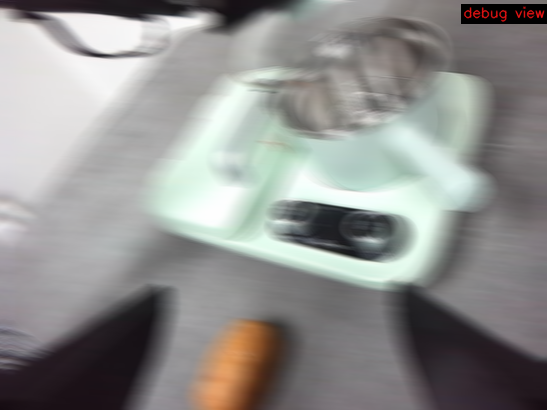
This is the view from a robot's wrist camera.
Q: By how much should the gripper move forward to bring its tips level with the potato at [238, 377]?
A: around 0.159m
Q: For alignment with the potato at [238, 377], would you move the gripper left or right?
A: left
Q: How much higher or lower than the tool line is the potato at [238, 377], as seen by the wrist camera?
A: 0.195m down
